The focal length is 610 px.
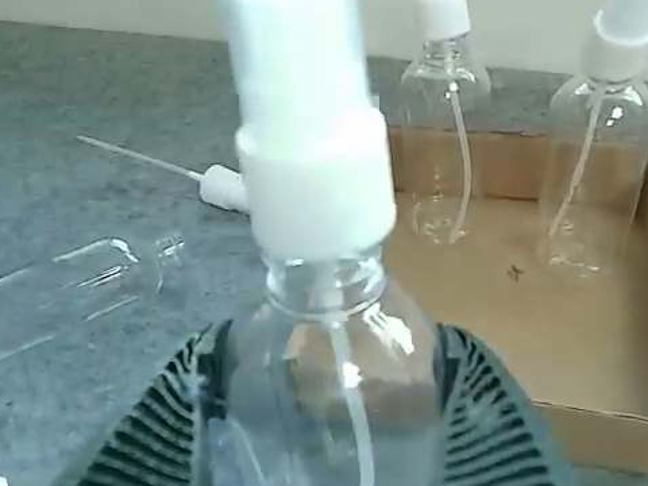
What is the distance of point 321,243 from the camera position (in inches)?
3.46

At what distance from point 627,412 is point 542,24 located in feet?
0.917

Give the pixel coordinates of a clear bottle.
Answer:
[324, 373]

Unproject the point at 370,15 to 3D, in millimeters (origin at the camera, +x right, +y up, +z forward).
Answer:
(35, 172, 454)

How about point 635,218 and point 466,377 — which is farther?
point 635,218

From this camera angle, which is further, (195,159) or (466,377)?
(195,159)

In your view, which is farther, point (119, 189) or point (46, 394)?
point (119, 189)

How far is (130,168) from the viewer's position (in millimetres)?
395

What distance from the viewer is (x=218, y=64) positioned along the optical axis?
48.6 centimetres

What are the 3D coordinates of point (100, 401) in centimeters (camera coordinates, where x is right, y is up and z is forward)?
(-9.6, -6.8, 26.9)

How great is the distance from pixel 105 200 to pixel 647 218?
302 mm

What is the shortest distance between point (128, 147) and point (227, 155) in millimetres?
72

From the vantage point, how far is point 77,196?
38.0 centimetres

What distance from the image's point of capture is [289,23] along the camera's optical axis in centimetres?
7.3

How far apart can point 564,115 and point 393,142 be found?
0.102 meters

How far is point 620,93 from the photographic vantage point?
223 mm

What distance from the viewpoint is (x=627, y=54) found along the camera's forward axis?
0.208 meters

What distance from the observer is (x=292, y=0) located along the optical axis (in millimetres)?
72
